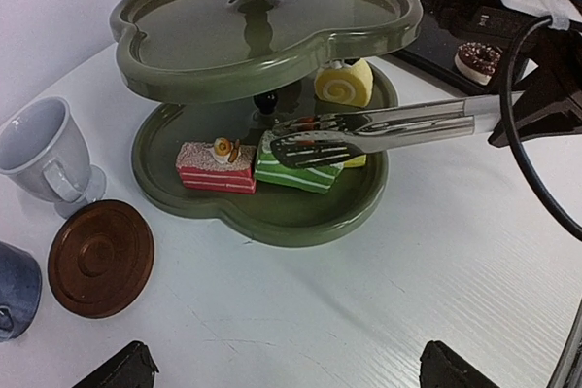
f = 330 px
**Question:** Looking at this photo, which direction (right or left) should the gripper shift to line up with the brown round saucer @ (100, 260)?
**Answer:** left

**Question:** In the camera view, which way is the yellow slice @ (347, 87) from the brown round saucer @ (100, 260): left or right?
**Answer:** right

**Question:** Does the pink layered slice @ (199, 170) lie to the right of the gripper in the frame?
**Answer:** no

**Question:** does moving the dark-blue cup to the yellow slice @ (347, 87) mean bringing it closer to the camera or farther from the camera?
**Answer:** farther

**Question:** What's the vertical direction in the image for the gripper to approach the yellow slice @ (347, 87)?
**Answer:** up

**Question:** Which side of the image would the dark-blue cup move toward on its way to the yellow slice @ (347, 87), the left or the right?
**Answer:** right

